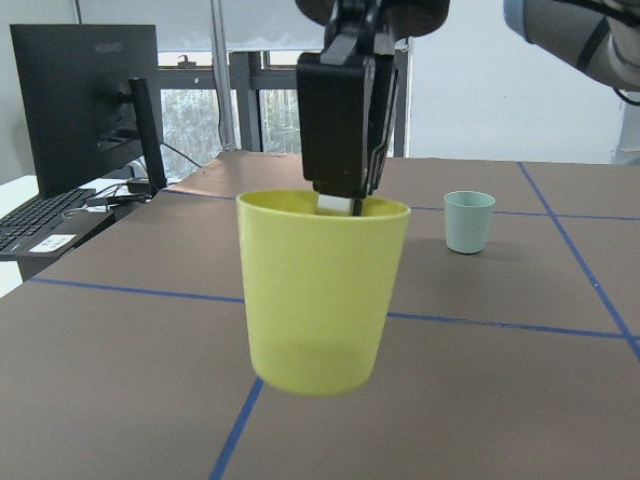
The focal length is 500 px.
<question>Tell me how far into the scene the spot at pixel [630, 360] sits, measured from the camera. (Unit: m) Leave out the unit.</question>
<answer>0.543</answer>
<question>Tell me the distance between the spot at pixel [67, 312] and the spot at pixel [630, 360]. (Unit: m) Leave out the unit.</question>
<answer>0.673</answer>
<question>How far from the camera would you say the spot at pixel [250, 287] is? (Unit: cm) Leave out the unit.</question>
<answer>23.8</answer>
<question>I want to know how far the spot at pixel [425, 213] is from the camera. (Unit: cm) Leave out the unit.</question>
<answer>96.3</answer>
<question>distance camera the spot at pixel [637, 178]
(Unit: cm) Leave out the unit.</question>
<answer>114.6</answer>
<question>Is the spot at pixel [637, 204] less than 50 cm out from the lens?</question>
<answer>No</answer>
